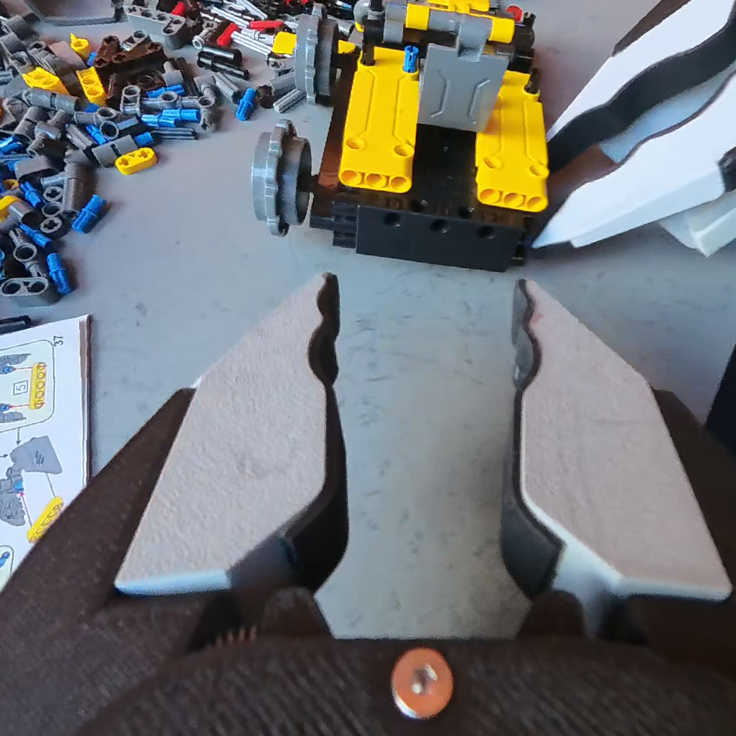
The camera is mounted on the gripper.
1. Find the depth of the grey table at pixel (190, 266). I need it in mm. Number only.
203
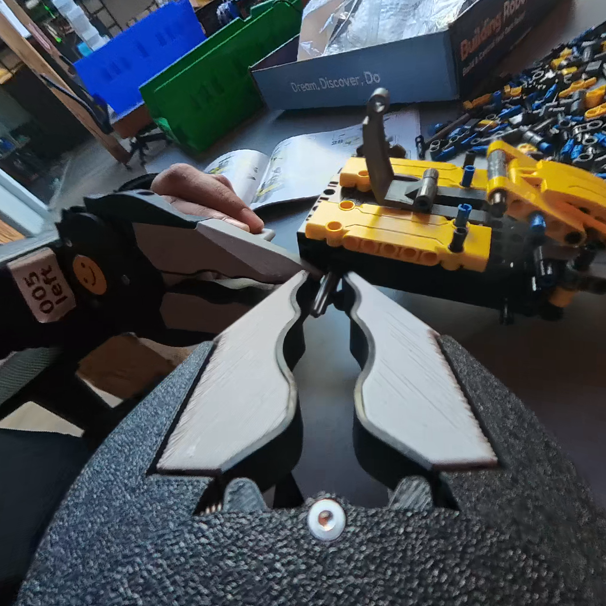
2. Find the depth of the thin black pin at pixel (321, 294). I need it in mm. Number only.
142
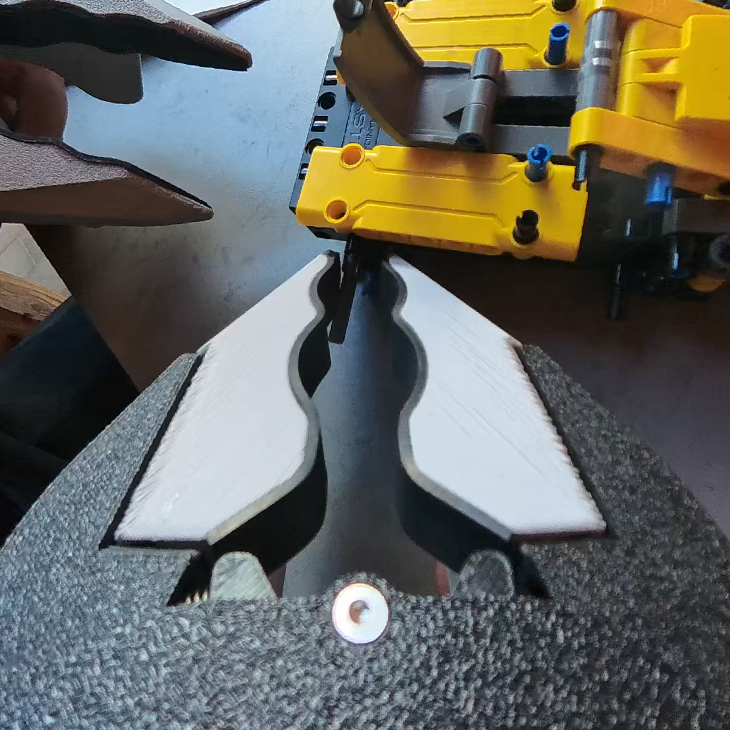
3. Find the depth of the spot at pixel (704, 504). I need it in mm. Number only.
118
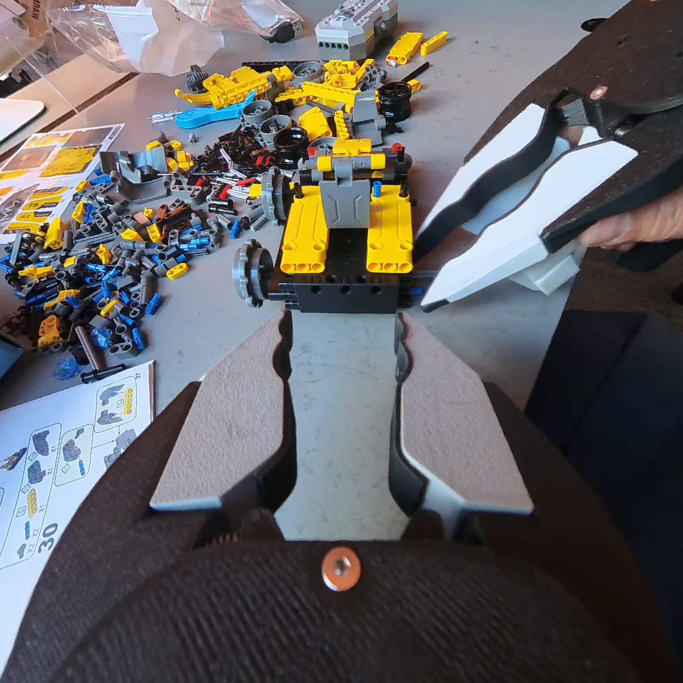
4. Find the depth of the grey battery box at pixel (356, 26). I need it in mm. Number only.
339
